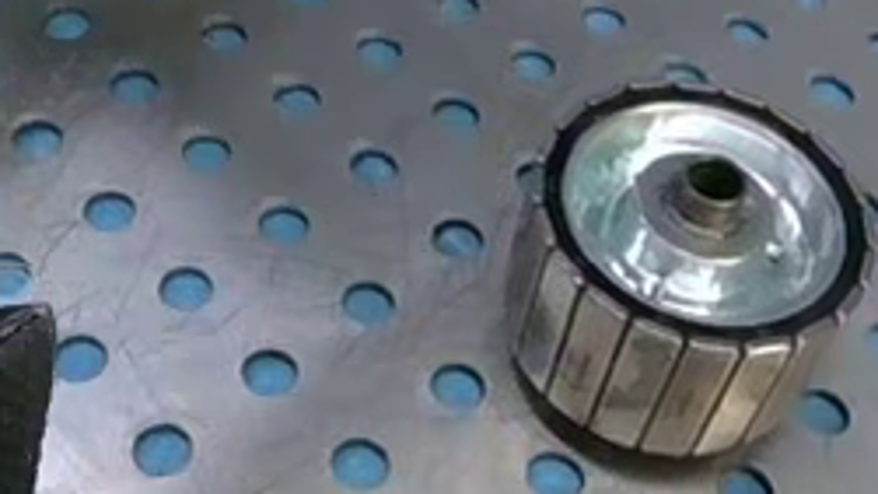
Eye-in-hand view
What's the distance from my viewpoint to the shiny ribbed metal roller at (694, 239)?
5.7 inches.
How much jaw opening does the shiny ribbed metal roller at (694, 239) require?
1.3 inches.
